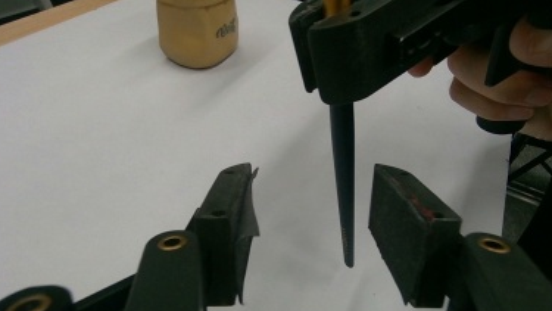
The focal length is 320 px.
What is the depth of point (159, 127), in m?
0.271
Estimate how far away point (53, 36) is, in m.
0.363
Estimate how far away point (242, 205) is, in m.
0.086
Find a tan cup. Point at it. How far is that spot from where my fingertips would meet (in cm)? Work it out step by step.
Where the fingertips would meet: at (308, 196), depth ≈ 11.4 cm
Tan cup: at (197, 21), depth ≈ 29.4 cm
Forward = object depth - fingertip depth = 29.4 - 11.4 = 18.0 cm
Right of the fingertips ≈ -8.7 cm
Down from the fingertips ≈ -15.0 cm
Distance = √(forward² + right² + down²) = √(18.0² + (-8.7)² + (-15.0)²) = 25.0 cm
